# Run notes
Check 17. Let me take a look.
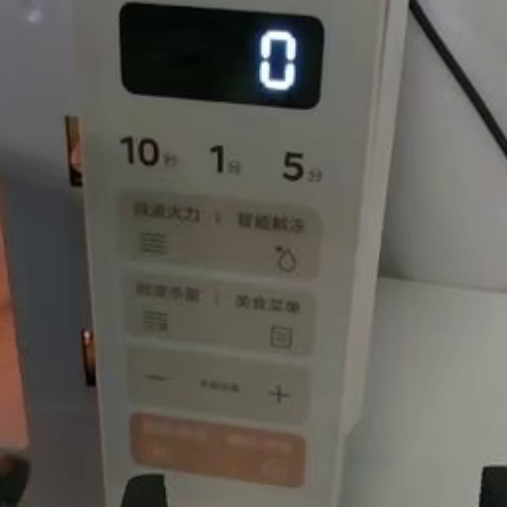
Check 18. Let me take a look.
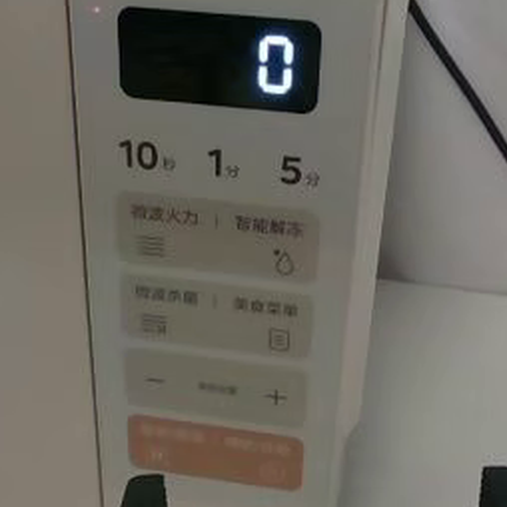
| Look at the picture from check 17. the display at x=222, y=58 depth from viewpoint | 20.6 centimetres |
